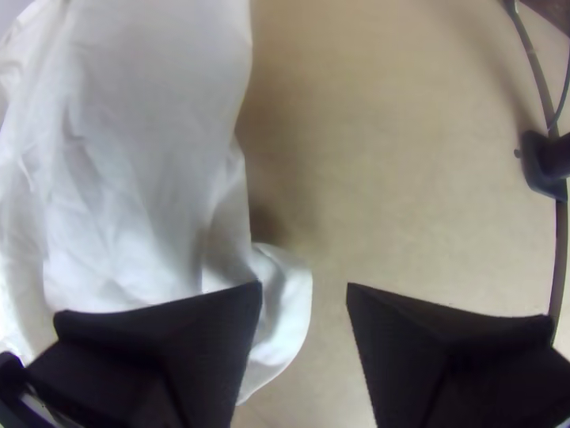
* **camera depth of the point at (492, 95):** 5.5 inches
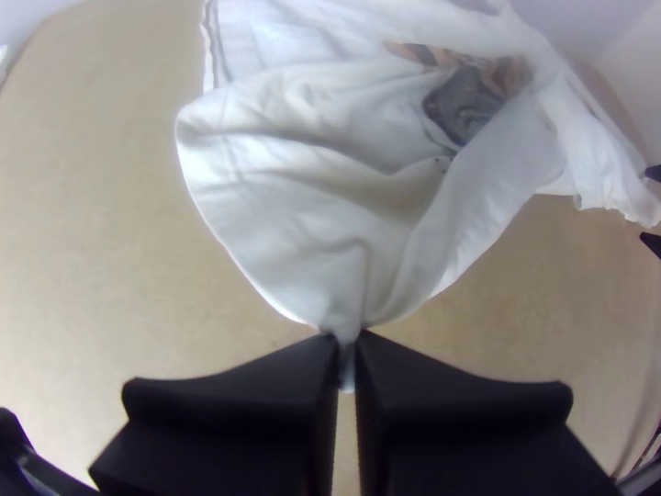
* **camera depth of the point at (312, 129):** 8.1 inches
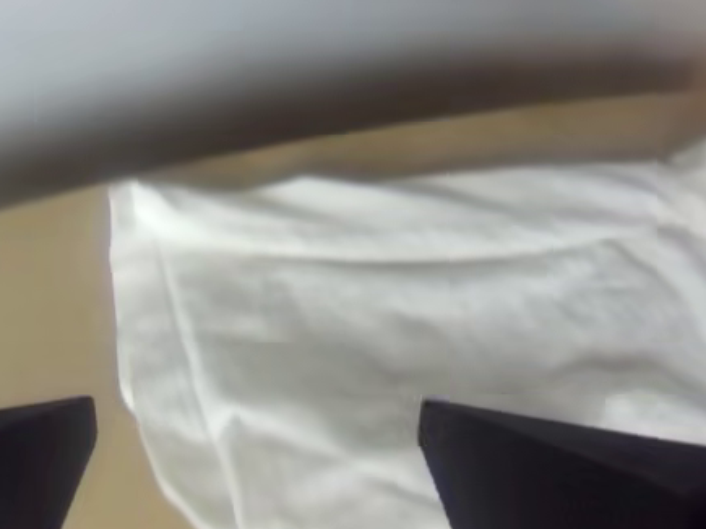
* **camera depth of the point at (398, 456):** 10.5 inches
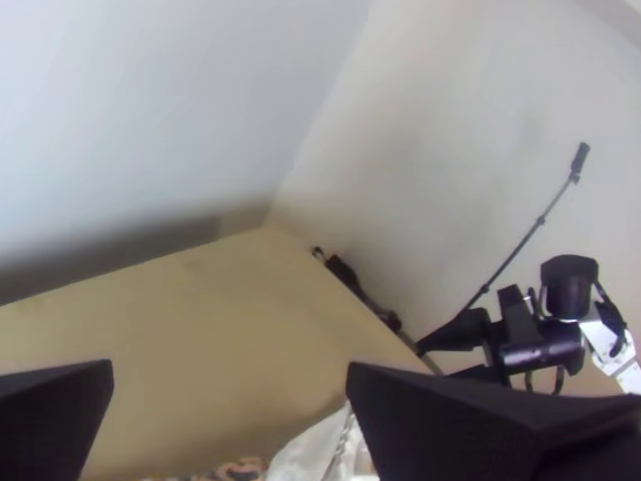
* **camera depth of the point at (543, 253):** 66.0 inches
